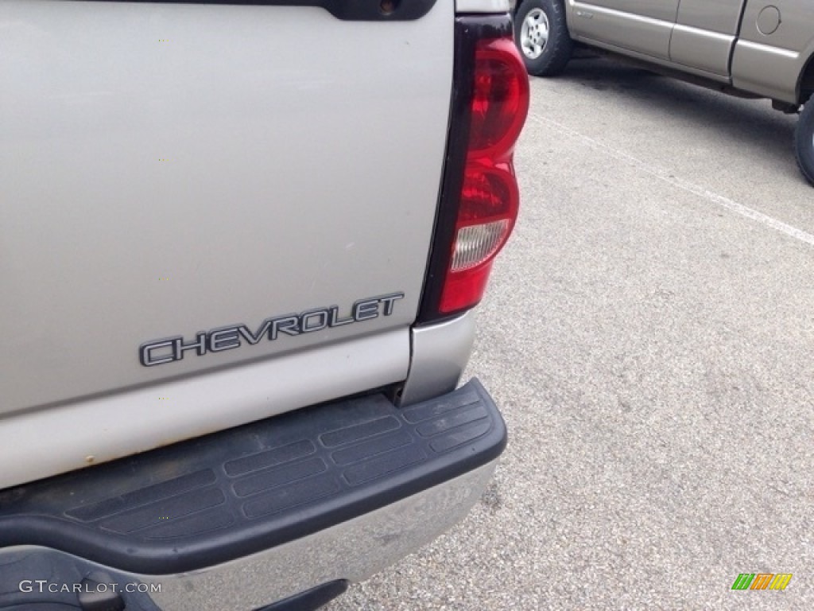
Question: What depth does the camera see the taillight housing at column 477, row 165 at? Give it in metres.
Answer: About 1.805 metres

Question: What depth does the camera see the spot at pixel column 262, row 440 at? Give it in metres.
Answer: About 1.828 metres

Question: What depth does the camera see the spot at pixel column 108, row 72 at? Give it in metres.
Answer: About 1.495 metres

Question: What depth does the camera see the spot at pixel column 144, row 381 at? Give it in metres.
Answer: About 1.691 metres

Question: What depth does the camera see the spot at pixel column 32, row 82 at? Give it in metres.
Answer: About 1.461 metres

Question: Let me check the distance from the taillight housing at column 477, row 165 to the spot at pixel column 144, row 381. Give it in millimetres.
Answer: About 577 millimetres

